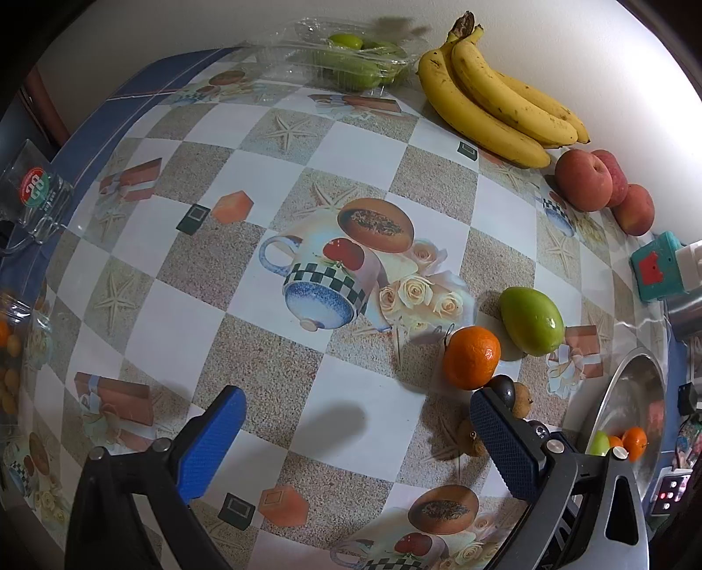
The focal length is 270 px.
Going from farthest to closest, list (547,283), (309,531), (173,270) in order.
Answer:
1. (547,283)
2. (173,270)
3. (309,531)

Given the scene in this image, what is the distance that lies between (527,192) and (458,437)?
0.23m

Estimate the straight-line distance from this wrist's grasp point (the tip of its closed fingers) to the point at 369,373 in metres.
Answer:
0.03

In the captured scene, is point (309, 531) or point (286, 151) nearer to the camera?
point (309, 531)

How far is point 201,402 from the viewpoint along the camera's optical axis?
0.14 m

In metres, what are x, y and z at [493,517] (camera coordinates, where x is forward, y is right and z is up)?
(0.137, 0.104, -0.157)

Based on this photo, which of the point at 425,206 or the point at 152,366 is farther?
the point at 425,206

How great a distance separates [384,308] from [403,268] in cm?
3.0

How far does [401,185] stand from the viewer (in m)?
0.19

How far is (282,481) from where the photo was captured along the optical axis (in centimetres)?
13.4

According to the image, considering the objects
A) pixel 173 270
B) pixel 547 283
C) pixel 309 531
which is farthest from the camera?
pixel 547 283

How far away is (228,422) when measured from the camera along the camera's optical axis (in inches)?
3.62

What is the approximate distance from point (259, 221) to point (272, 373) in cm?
10.3

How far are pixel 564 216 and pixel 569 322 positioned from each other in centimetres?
11.9

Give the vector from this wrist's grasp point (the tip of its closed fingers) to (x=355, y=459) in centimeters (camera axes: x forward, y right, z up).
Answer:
(1.3, 0.0, -5.5)

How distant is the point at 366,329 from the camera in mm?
164

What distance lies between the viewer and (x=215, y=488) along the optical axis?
0.413ft

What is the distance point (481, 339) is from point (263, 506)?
16.5 centimetres

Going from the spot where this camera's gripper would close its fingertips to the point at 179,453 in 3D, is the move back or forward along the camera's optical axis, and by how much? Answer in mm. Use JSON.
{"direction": "back", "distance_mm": 70}

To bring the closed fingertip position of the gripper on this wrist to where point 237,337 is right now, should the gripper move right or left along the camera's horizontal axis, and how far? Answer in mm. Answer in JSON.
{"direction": "left", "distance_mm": 72}

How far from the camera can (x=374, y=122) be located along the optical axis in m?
0.21

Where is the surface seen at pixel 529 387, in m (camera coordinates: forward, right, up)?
(0.165, 0.130, -0.059)

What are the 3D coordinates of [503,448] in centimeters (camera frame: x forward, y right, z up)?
(7.7, 5.3, -5.0)

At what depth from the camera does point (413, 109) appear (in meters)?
0.23

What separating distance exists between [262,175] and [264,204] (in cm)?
2.9

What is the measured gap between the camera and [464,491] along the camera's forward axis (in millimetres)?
143

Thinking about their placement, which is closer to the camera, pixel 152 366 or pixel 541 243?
pixel 152 366
